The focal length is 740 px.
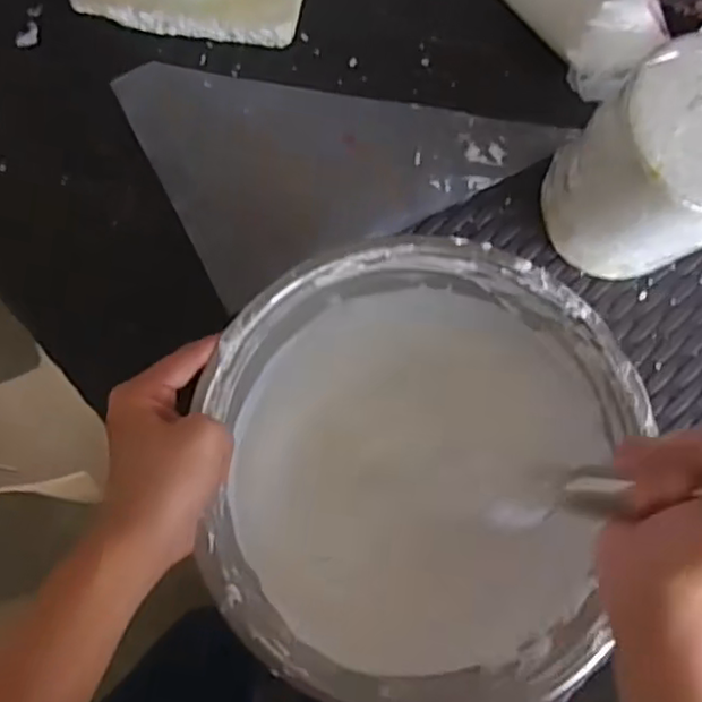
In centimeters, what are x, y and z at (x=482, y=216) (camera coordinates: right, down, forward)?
(9.3, -9.6, 52.5)

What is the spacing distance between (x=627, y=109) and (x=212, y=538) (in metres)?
0.310

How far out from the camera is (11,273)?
0.500 metres

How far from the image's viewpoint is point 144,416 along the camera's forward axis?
1.208 feet

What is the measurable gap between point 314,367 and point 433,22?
28.3 centimetres

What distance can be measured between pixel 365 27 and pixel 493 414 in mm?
303

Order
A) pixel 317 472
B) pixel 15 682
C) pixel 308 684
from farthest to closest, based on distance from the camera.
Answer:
pixel 317 472 → pixel 308 684 → pixel 15 682

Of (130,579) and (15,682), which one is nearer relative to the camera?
(15,682)

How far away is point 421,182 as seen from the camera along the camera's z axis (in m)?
0.525

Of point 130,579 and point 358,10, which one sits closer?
point 130,579

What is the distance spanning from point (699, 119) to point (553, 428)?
0.184 meters

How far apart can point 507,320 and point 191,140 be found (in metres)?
0.259

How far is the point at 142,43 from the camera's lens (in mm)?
524

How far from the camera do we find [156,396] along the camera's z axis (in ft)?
1.241

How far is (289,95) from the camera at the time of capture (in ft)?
1.731

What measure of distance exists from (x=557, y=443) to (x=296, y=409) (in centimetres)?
15.4

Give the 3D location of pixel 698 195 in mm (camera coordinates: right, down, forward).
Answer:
(174, -79, 377)

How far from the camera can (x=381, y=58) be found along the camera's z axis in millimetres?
535

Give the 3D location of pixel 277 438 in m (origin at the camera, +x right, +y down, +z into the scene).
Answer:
(-0.045, 0.053, 0.456)

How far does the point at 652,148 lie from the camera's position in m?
0.377

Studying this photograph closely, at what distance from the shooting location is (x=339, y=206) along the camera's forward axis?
0.523 meters

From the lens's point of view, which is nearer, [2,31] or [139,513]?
[139,513]

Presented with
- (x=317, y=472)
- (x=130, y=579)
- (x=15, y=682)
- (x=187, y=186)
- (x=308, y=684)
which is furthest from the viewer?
(x=187, y=186)
